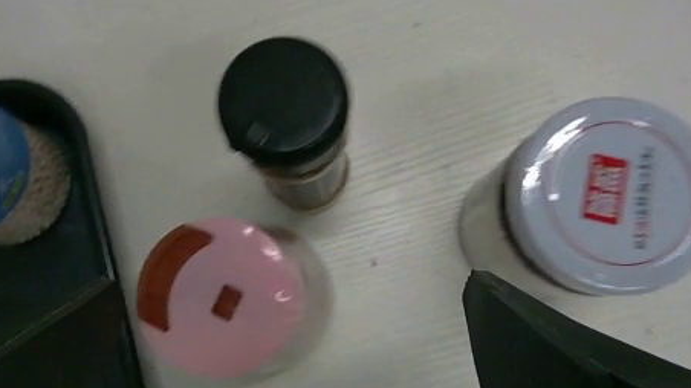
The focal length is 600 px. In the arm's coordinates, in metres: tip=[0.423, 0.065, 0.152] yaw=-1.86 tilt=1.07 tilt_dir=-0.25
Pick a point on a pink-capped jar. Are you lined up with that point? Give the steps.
Pink-capped jar: pixel (233, 297)
Spot straight below the gripper: (300, 294)
Offset right in the image ≈ -0.019 m
Offset up in the image ≈ 0.000 m
Image right, in the arm's axes = (cos(yaw), sin(yaw)) = (cos(-1.86), sin(-1.86)) = (-0.285, -0.958)
Image up, in the arm's axes = (-sin(yaw), cos(yaw)) = (0.958, -0.285)
Move = offset right · image right + offset up · image up = -0.019 · (-0.285, -0.958) + 0.000 · (0.958, -0.285) = (0.005, 0.018) m
Goal = tip + move = (0.423, 0.065) + (0.005, 0.018) = (0.428, 0.083) m
Length of the move = √(0.005² + 0.018²) = 0.019 m
Lined up (within 0.02 m)? 0.019 < 0.02, so yes
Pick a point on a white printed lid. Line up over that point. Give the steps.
White printed lid: pixel (612, 187)
Spot straight below the gripper: (300, 294)
Offset right in the image ≈ 0.094 m
Offset up in the image ≈ 0.031 m
Image right, in the arm's axes = (cos(yaw), sin(yaw)) = (cos(-1.86), sin(-1.86)) = (-0.285, -0.958)
Image up, in the arm's axes = (-sin(yaw), cos(yaw)) = (0.958, -0.285)
Move = offset right · image right + offset up · image up = 0.094 · (-0.285, -0.958) + 0.031 · (0.958, -0.285) = (0.003, -0.099) m
Goal = tip + move = (0.423, 0.065) + (0.003, -0.099) = (0.426, -0.034) m
Length of the move = √(0.003² + (-0.099)²) = 0.099 m
Lined up already (within 0.02 m)? 0.099 ≥ 0.02, so no
